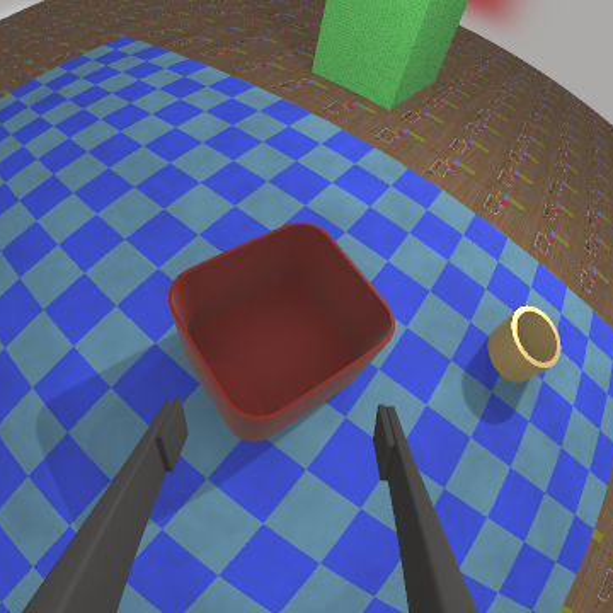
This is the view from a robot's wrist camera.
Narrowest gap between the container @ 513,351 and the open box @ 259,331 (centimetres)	12.5
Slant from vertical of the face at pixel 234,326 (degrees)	90
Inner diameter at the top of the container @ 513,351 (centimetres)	4.8
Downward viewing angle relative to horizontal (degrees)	60
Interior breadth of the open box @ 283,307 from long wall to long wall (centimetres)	9.5
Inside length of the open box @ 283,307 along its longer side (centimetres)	10.6
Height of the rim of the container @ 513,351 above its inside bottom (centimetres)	3.4
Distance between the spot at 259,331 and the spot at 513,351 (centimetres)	20.6
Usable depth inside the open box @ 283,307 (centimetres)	7.3
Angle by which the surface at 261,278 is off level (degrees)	90
